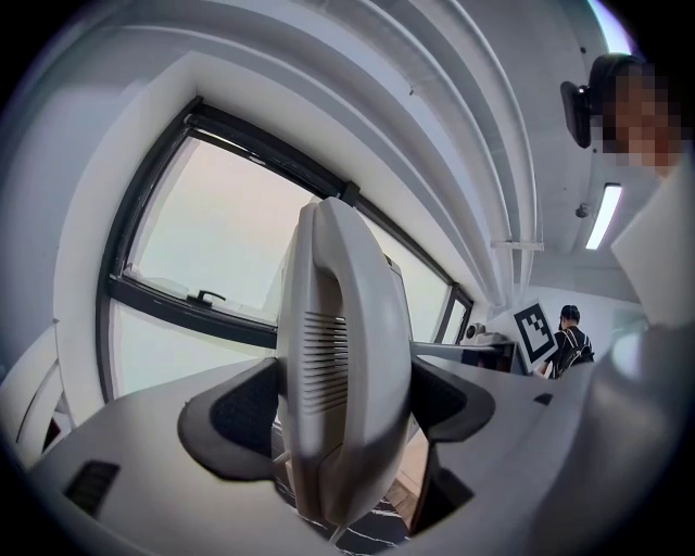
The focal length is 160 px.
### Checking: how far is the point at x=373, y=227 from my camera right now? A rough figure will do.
approximately 1047 mm

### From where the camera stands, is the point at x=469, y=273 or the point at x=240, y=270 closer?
the point at x=240, y=270

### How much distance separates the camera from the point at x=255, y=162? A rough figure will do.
approximately 586 mm

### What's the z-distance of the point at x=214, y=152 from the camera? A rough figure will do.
approximately 508 mm

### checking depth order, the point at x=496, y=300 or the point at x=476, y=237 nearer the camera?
the point at x=476, y=237

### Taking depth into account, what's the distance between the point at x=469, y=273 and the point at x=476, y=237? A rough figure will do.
approximately 338 mm

